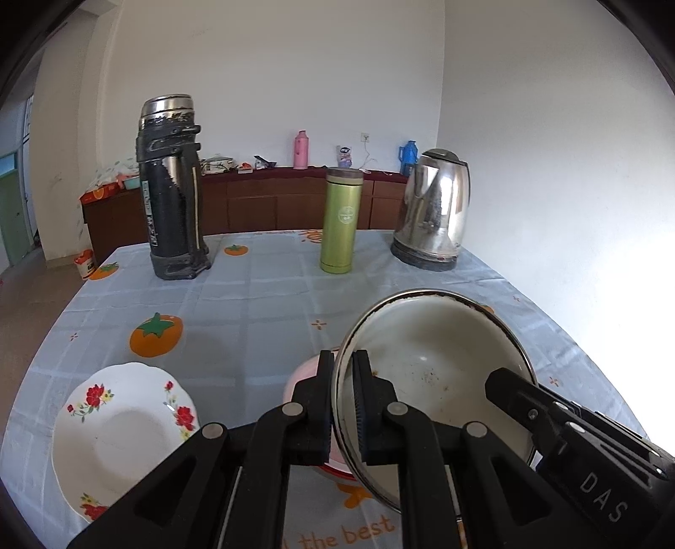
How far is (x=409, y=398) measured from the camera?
0.136m

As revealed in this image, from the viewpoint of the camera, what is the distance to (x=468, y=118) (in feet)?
5.760

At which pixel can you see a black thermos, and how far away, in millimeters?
[171,190], 336 millimeters

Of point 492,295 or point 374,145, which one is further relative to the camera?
point 374,145

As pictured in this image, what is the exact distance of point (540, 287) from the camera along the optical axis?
4.459 feet

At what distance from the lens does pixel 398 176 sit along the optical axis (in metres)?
2.320

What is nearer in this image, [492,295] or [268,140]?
[492,295]

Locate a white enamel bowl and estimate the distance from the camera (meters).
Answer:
(435, 359), 0.139 meters

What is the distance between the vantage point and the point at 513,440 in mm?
92

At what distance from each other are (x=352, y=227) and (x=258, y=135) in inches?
84.53

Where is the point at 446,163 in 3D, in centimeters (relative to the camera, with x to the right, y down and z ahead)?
(20.9, -25.1, 43.6)

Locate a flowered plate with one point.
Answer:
(122,435)

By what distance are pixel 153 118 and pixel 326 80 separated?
7.425 ft

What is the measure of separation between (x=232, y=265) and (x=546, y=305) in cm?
178.7

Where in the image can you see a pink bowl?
[302, 369]

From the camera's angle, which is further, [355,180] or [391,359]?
[355,180]

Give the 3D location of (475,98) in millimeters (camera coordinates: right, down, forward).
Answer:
(1194, -1705, 1590)

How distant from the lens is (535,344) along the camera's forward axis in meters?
0.335

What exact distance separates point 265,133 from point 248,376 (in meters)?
2.359

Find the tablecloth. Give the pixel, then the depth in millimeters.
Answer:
(253, 304), 375 millimeters

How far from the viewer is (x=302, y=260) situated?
1.664ft

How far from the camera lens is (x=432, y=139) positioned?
229.0 cm
